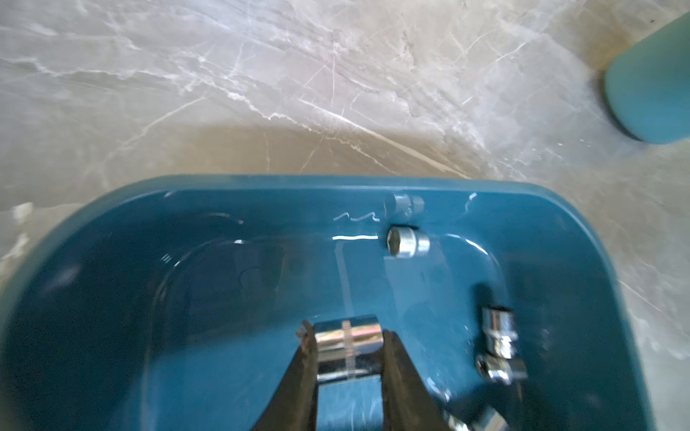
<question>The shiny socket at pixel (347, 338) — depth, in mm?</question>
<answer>85</answer>
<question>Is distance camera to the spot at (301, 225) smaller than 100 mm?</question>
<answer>No.</answer>
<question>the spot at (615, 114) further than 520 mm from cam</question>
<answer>No.</answer>
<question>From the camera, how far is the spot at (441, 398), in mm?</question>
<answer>151</answer>
